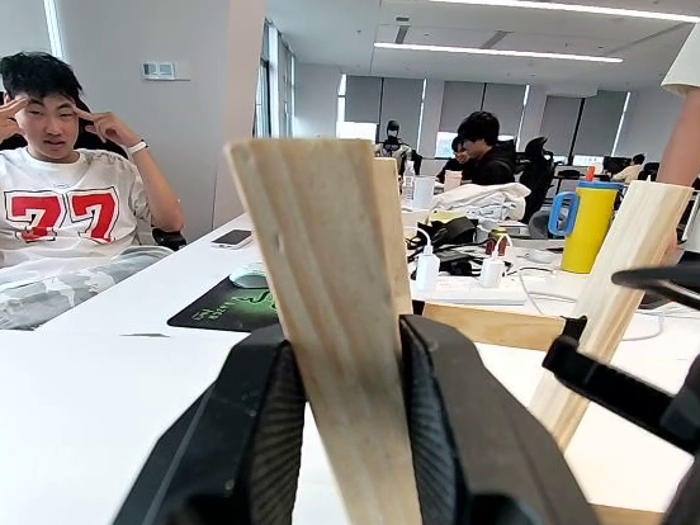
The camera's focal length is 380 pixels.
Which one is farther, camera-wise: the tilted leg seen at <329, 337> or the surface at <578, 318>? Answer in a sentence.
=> Given the tilted leg seen at <329, 337> and the surface at <578, 318>, the farther one from the lens is the surface at <578, 318>.
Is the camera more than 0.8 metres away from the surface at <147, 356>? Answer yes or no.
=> No
